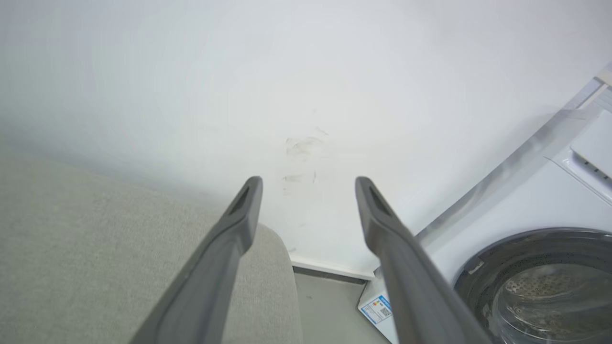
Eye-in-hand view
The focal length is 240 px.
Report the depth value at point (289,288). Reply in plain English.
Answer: The camera is separated from point (289,288) by 347 millimetres.
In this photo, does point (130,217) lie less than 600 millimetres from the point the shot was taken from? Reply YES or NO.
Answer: YES
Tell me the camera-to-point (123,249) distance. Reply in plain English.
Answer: The z-distance from the camera to point (123,249) is 253 millimetres.
